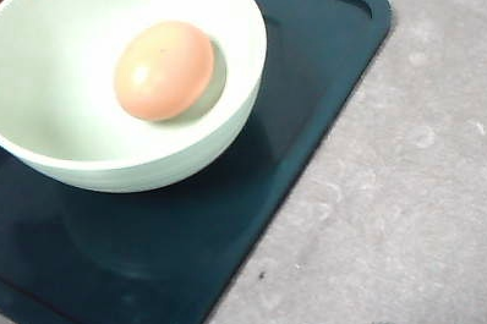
The tray at (301, 55) doesn't move. Which way, right or left, does the brownish-pink egg need to travel in the image to reach it? right
With an aperture of 2.9 centimeters, is the gripper wide enough for the brownish-pink egg? no
To land on the bowl at (55, 130), should the brownish-pink egg move up or down on screen? down
The bowl at (55, 130) remains still. In the picture, must the tray at (301, 55) travel down or up to get to it? down
